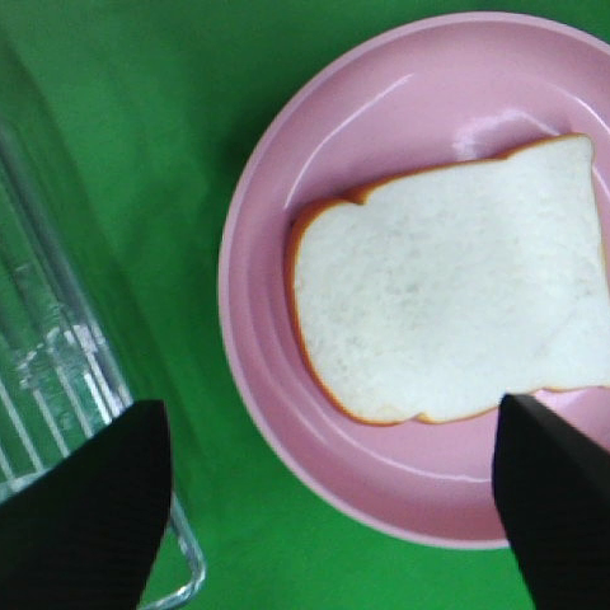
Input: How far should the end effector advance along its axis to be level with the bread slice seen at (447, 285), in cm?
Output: 12.4 centimetres.
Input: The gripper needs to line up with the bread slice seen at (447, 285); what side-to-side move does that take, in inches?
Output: Right by 1.9 inches.
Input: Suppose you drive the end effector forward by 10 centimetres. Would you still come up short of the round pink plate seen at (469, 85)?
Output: Yep.
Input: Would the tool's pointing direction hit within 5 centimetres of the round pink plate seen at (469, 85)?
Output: Nope.
